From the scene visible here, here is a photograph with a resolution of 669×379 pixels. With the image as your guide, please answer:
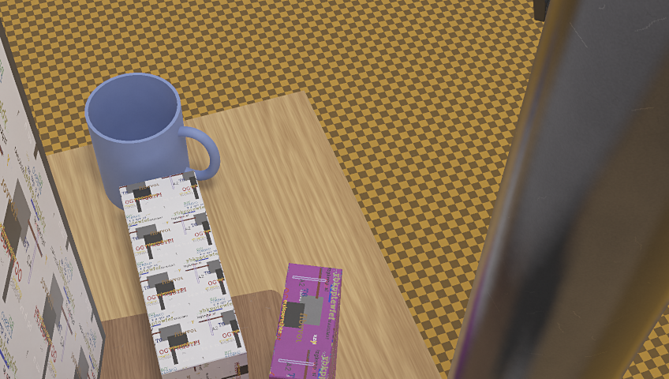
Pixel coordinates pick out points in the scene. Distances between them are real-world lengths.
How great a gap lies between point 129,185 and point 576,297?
1.990 feet

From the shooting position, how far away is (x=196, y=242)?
33.04 inches

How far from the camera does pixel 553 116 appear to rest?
28.2cm

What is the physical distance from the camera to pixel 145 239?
83.9 cm

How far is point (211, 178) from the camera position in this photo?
3.176 ft

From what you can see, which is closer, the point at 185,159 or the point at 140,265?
the point at 140,265

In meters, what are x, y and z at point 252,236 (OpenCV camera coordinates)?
(-0.079, 0.045, 0.928)

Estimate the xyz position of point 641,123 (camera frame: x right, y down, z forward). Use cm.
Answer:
(8.1, -1.7, 25.5)

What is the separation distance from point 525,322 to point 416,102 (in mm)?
1941

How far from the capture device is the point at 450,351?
1.886 m

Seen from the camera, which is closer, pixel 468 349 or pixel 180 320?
pixel 468 349

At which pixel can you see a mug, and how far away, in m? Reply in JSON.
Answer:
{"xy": [140, 118], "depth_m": 0.953}

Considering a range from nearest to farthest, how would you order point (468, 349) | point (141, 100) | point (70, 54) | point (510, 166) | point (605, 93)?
point (605, 93) → point (510, 166) → point (468, 349) → point (141, 100) → point (70, 54)

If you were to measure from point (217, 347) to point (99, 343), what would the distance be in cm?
11.9

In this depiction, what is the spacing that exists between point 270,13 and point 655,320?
85.13 inches

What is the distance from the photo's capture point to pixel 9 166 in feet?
1.550

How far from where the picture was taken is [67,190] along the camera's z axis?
0.954 m

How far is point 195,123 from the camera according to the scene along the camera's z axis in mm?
1012
